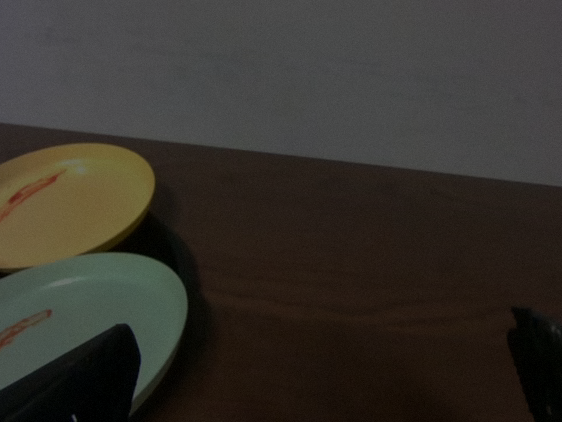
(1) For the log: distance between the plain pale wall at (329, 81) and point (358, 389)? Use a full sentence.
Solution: The Euclidean distance from the plain pale wall at (329, 81) to point (358, 389) measures 43.1 centimetres.
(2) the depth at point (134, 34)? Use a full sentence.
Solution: Relative to the camera, point (134, 34) sits at a depth of 56.1 centimetres.
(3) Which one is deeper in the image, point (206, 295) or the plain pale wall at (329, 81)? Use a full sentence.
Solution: Between the plain pale wall at (329, 81) and point (206, 295), the one lying at greater depth is the plain pale wall at (329, 81).
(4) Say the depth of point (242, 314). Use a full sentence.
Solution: The estimated depth of point (242, 314) from the camera is 32.0 centimetres.
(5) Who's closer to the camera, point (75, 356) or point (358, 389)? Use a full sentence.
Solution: Checking point (75, 356) against point (358, 389), the one with less depth is point (75, 356).
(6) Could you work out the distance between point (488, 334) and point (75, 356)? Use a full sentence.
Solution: The Euclidean distance from point (488, 334) to point (75, 356) measures 32.6 centimetres.
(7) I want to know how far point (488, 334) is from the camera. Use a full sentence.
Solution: From the viewpoint of this photo, point (488, 334) is 30.9 centimetres away.
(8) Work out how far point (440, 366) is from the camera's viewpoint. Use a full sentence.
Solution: The z-distance from the camera to point (440, 366) is 28.2 centimetres.
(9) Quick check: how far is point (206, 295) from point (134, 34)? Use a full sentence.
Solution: The distance from point (206, 295) to point (134, 34) is 42.2 centimetres.
